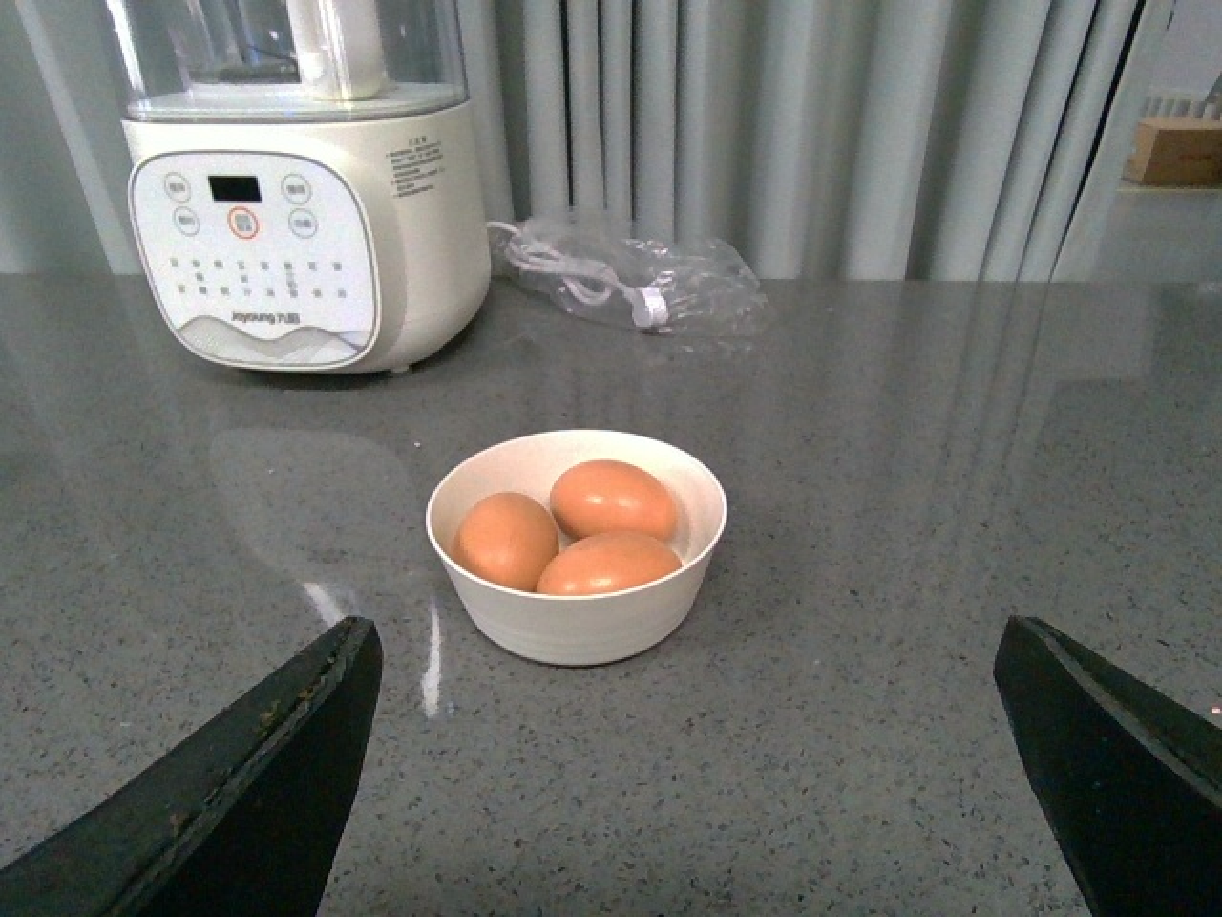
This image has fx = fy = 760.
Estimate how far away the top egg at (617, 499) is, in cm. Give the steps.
True span ≈ 5.4 cm
Edges: (550, 498), (674, 501)
Apparent span = sqrt((674 - 550)^2 + (501 - 498)^2) = 124 px
Depth = focal length * true span / apparent span = 760 * 5.4 / 124 = 33.1 cm
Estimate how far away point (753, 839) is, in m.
0.226
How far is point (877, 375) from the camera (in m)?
0.525
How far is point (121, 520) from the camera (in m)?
0.376
